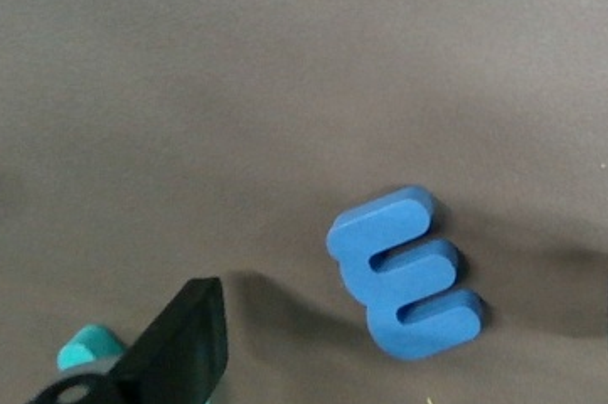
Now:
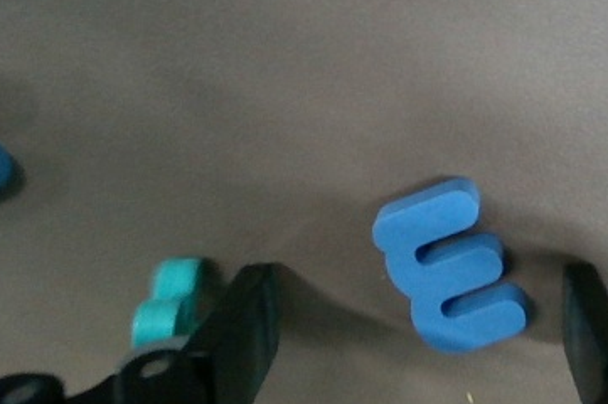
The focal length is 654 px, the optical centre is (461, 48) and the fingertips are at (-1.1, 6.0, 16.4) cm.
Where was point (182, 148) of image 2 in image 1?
[141, 161]
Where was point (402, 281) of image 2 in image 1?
[357, 289]
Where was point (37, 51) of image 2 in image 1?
out of view
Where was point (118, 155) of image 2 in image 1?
[77, 169]
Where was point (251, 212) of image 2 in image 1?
[211, 223]
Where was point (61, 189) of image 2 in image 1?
[21, 203]
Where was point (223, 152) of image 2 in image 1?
[181, 163]
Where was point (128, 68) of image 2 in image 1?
[84, 82]
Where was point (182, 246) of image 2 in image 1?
[145, 257]
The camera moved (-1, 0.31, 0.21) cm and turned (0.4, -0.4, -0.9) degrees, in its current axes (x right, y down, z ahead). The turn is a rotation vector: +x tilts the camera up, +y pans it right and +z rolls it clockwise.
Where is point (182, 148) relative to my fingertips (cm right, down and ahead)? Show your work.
Same point in image 1: (141, 161)
Lens distortion: small
Corrected for the turn = (141, 161) rotated by (-0.4, 0.4, 0.9) degrees = (144, 160)
Parallax in x = 144 - 182 = -38 px
Pixels from centre = 144 - 461 = -317 px
Depth = (focal length × move right - pixels from centre × move ahead) / parallax = (654 × (-1) - (-317) × 0.21) / (-38) = (-654 - (-66.57)) / (-38) = -587.43 / (-38) = 15.5 cm
Right of the camera = (x - centre x) × depth / focal length = (182 - 461) × 15.5 / 654 = -6.6 cm
Down from the camera = (y - centre y) × depth / focal length = (148 - 48) × 15.5 / 654 = 2.4 cm
From the fingertips = (right, down, depth) - fingertips = (-6.6, 2.4, 15.5) - (-1.1, 6.0, 16.4) = (-5.5, -3.6, -0.9) cm
Between the fingers? no
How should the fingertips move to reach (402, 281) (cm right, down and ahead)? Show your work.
Same point in image 1: (357, 289)
Lens distortion: small
Corrected for the turn = (357, 289) rotated by (-0.4, 0.4, 0.9) degrees = (358, 292)
Parallax in x = 358 - 402 = -44 px
Pixels from centre = 358 - 461 = -103 px
Depth = (focal length × move right - pixels from centre × move ahead) / parallax = (654 × (-1) - (-103) × 0.21) / (-44) = (-654 - (-21.63)) / (-44) = -632.37 / (-44) = 14.4 cm
Right of the camera = (x - centre x) × depth / focal length = (402 - 461) × 14.4 / 654 = -1.3 cm
Down from the camera = (y - centre y) × depth / focal length = (281 - 48) × 14.4 / 654 = 5.1 cm
From the fingertips = (right, down, depth) - fingertips = (-1.3, 5.1, 14.4) - (-1.1, 6.0, 16.4) = (-0.2, -0.9, -2.0) cm
Between the fingers? maybe
